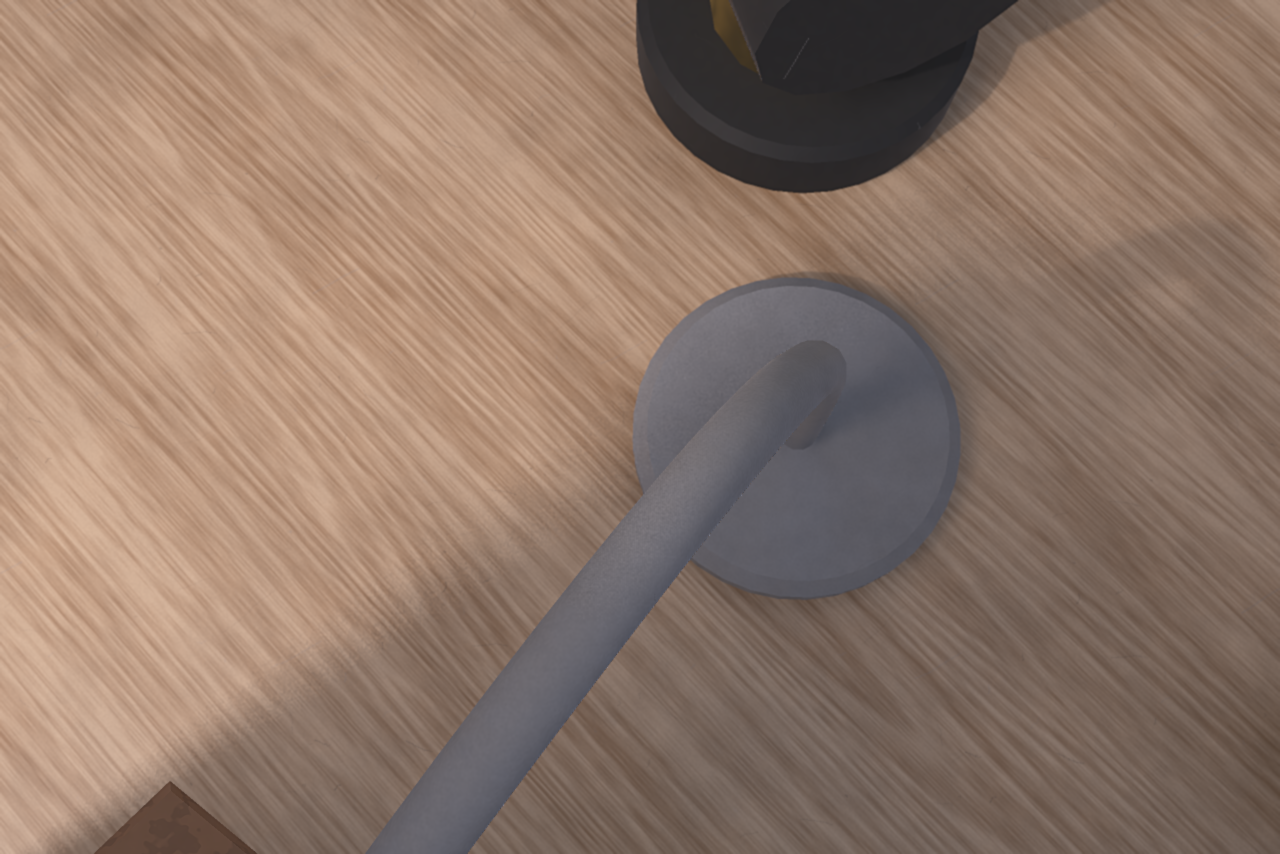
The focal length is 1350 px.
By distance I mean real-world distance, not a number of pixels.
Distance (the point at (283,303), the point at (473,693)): 15.7 cm.
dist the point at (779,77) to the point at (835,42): 2.0 cm.
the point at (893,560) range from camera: 45.5 cm.
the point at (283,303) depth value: 49.0 cm.
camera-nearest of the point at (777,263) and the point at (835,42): The point at (835,42).
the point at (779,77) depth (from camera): 41.3 cm.
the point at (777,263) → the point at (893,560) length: 11.8 cm.
